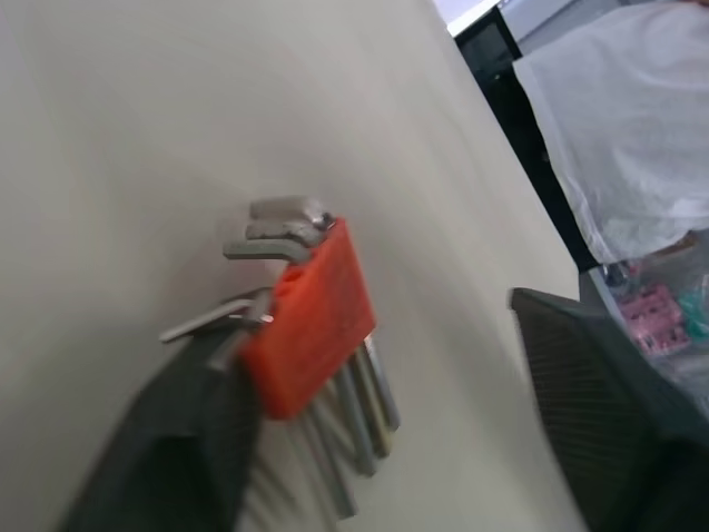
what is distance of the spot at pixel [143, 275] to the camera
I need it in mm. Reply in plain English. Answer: From where the picture was taken, the spot at pixel [143, 275] is about 86 millimeters away.
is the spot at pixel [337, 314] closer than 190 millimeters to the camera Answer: yes
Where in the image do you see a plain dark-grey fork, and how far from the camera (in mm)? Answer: No plain dark-grey fork in view, so I can't say.
